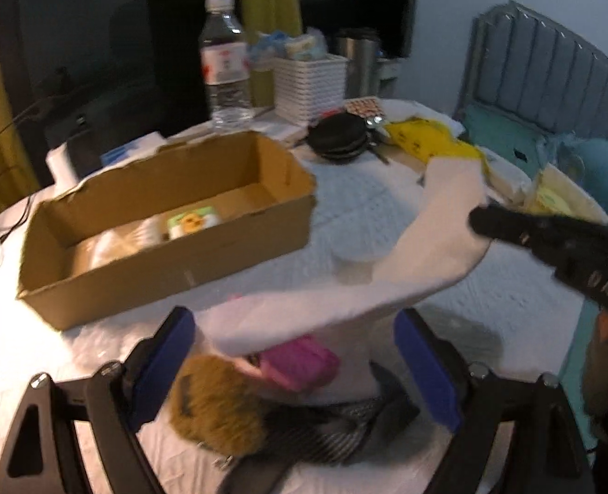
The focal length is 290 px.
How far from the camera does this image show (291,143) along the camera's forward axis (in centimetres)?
39.0

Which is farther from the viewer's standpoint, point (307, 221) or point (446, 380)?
point (307, 221)

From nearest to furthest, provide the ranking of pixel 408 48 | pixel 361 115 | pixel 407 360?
1. pixel 407 360
2. pixel 361 115
3. pixel 408 48

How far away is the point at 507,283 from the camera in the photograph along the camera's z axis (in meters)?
0.231

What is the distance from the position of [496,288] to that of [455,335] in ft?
0.257

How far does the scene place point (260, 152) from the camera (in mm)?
293

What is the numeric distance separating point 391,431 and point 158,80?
1020 millimetres

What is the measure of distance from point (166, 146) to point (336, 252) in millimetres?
198

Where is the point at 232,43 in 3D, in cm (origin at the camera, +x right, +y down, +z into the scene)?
(-8.7, -25.6, 28.0)

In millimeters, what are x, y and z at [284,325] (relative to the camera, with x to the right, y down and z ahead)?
(-9, 37, 130)

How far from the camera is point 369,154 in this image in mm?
382

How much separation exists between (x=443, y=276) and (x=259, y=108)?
1.563ft

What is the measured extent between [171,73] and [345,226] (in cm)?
87.0

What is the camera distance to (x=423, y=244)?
16.6 cm

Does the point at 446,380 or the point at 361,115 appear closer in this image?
the point at 446,380

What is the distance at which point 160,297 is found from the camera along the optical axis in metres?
0.212

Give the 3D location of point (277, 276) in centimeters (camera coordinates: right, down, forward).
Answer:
(-2.3, 2.5, 23.8)

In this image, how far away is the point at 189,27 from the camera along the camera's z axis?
26.91 inches

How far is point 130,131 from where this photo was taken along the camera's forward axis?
2.403ft

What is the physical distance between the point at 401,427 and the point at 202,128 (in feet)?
1.598

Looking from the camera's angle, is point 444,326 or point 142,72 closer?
point 444,326

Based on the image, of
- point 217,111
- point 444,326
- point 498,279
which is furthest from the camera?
point 217,111

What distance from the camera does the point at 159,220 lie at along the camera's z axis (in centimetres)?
27.4
